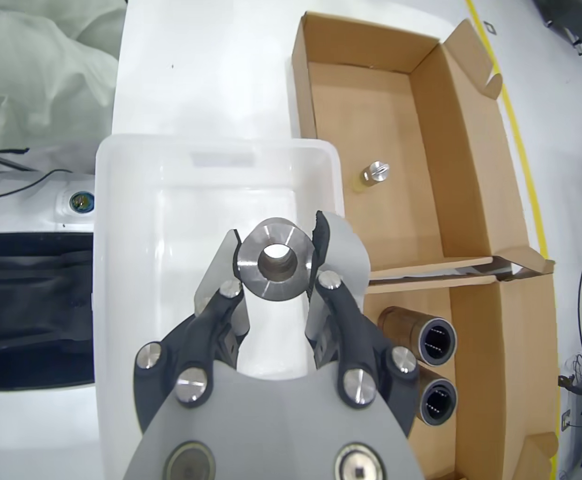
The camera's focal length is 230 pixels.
<question>Find the depth of the spot at x=291, y=345.
[1] 27.2 cm
[2] 49.5 cm
[3] 90.1 cm</question>
<answer>[1] 27.2 cm</answer>
<question>Give me the range from the camera to the spot at x=371, y=100.
[1] 60.3 cm
[2] 18.6 cm
[3] 33.5 cm
[4] 10.3 cm</question>
<answer>[3] 33.5 cm</answer>
<question>What depth does the camera see the spot at x=253, y=297 at?
[1] 5.7 cm
[2] 26.8 cm
[3] 12.3 cm</question>
<answer>[2] 26.8 cm</answer>
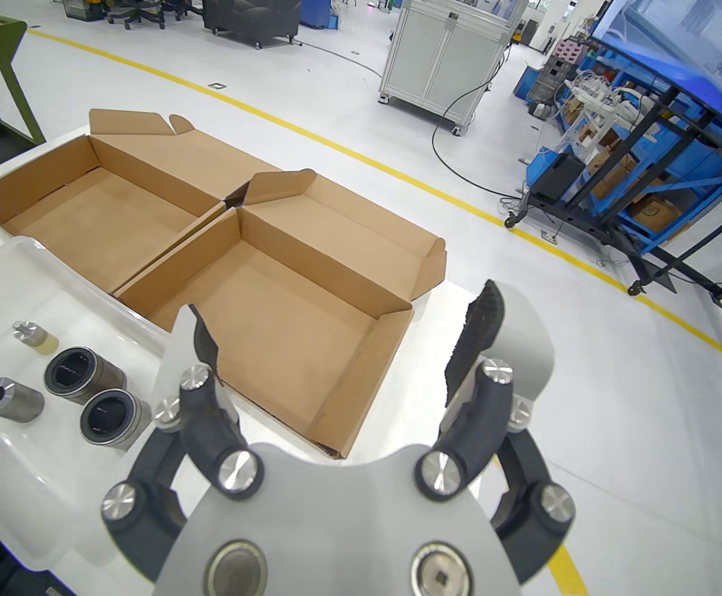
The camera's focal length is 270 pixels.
<question>Find the depth of the spot at x=613, y=297.
[1] 344.9 cm
[2] 173.6 cm</question>
<answer>[2] 173.6 cm</answer>
<question>Give me the range from the camera to the spot at x=203, y=220.
[1] 80.5 cm
[2] 158.4 cm
[3] 40.9 cm</question>
<answer>[3] 40.9 cm</answer>
<question>What depth does the camera see the spot at x=272, y=93 at?
[1] 478.3 cm
[2] 233.0 cm</question>
<answer>[2] 233.0 cm</answer>
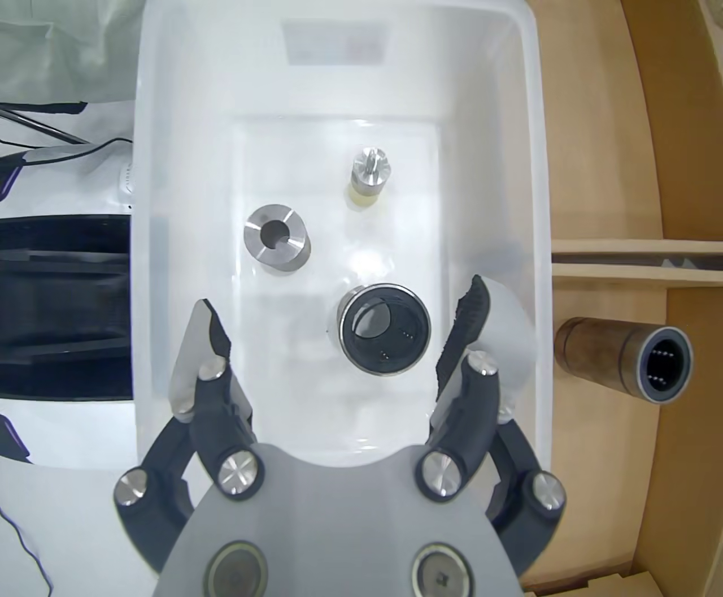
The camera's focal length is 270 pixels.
<question>Find the depth of the spot at x=91, y=109.
[1] 57.7 cm
[2] 90.7 cm</question>
<answer>[1] 57.7 cm</answer>
<question>Give me the range from the camera to the spot at x=81, y=519.
[1] 46.5 cm
[2] 80.3 cm</question>
<answer>[1] 46.5 cm</answer>
<question>What depth does the camera see the spot at x=358, y=207 at?
[1] 40.0 cm
[2] 22.0 cm</question>
<answer>[2] 22.0 cm</answer>
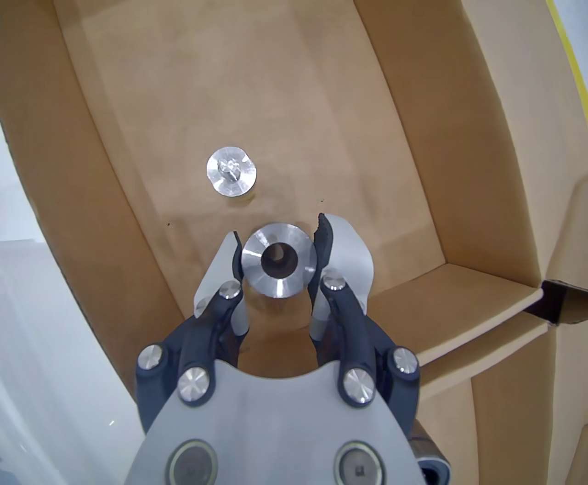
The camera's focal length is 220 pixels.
<question>Find the depth of the spot at x=89, y=283.
[1] 9.7 cm
[2] 5.6 cm</question>
<answer>[1] 9.7 cm</answer>
<question>Give me the range from the camera to the spot at x=451, y=273.
[1] 15.6 cm
[2] 25.9 cm</question>
<answer>[1] 15.6 cm</answer>
<question>What depth does the camera see the spot at x=251, y=87 at?
[1] 15.0 cm
[2] 30.7 cm
[3] 62.9 cm
[4] 129.1 cm</question>
<answer>[1] 15.0 cm</answer>
